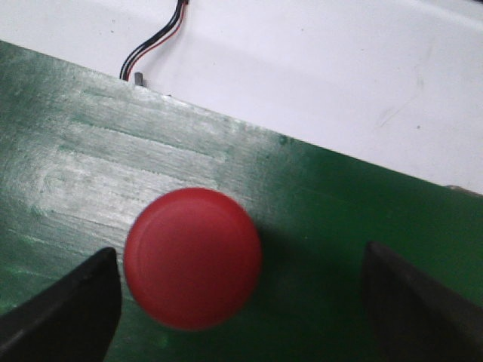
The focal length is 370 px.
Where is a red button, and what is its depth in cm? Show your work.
Position in the image: (192, 258)
Edge pixels: (150, 315), (234, 201)
Apparent span = sqrt((234 - 150)**2 + (315 - 201)**2) = 142 px
True span ~ 4.2 cm
Distance from the camera = focal length * true span / apparent span = 370 * 4.2 / 142 = 10.9 cm
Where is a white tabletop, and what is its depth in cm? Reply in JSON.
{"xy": [339, 84], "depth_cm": 27.0}
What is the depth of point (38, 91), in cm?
18.6
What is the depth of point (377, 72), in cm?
27.4
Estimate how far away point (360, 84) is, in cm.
27.1
